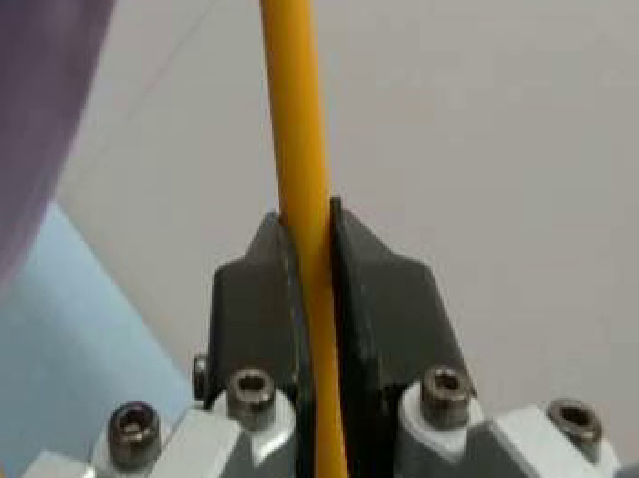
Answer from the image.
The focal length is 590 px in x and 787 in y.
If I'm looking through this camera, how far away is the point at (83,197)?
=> 59 cm.
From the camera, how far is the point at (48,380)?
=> 50 cm.
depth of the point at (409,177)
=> 60 cm.
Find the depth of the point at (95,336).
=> 54 cm.
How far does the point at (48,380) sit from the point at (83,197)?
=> 15 cm.
